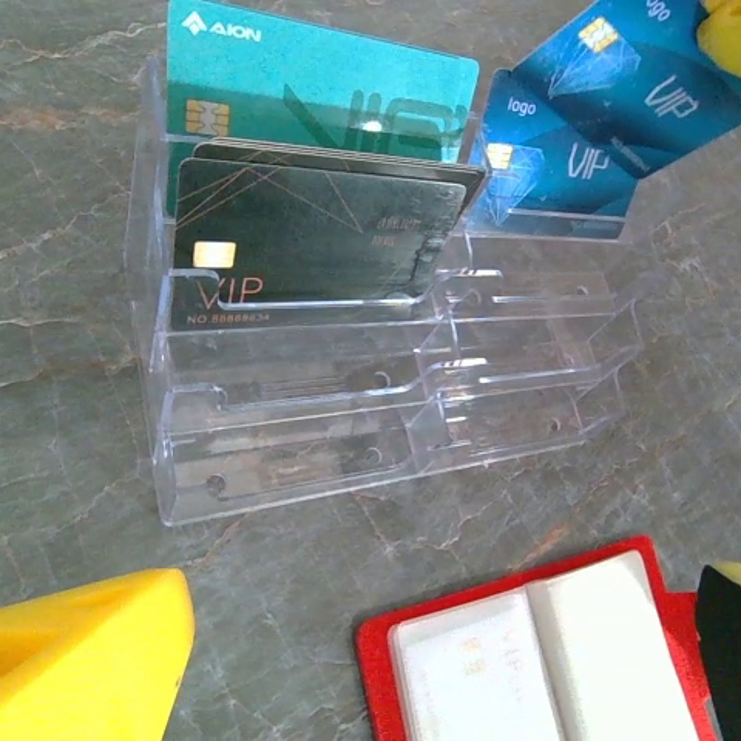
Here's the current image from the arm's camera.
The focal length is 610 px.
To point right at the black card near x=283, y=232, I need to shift 45 millimeters to the left and 33 millimeters up.
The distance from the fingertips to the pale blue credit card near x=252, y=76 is 138 millimeters.
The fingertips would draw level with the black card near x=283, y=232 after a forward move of 102 millimeters.
